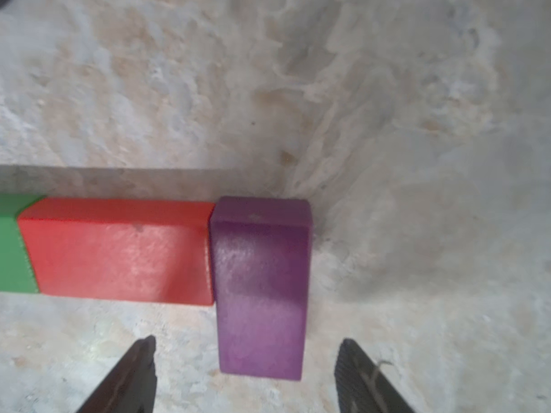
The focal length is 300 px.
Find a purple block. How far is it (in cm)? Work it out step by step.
Location: (259, 287)
Endpoints: (253, 375), (262, 198)
Apparent size = √((262 − 253)² + (375 − 198)²) = 177 px
Actual size ≈ 6.0 cm
Distance = focal length × actual size ÷ apparent size = 300 × 6.0 ÷ 177 = 10.2 cm
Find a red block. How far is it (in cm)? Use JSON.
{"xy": [118, 253], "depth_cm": 9.7}
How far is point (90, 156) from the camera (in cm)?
10.4
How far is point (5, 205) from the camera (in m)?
0.10
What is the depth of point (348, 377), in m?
0.08
